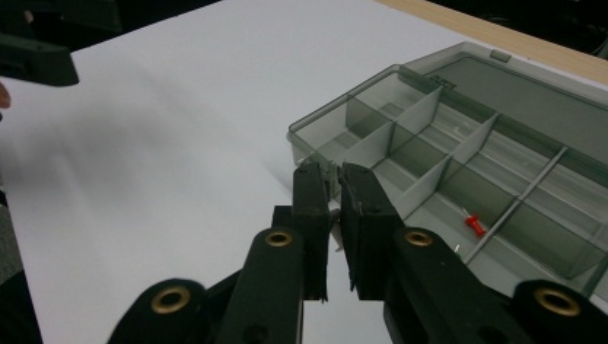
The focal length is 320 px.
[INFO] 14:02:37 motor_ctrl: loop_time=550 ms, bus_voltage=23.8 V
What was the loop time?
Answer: 550 ms
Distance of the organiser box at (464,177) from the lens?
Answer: 21.1cm
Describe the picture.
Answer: A black gripper reaches over a white surface beside an open, clear plastic box with compartments, one of which holds a small red pin.
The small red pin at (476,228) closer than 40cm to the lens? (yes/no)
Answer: yes
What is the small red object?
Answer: It looks like a red push pin.
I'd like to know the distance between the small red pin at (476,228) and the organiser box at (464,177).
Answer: 3.7cm
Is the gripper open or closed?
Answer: The gripper is nearly closed, with only a narrow gap between its jaws.
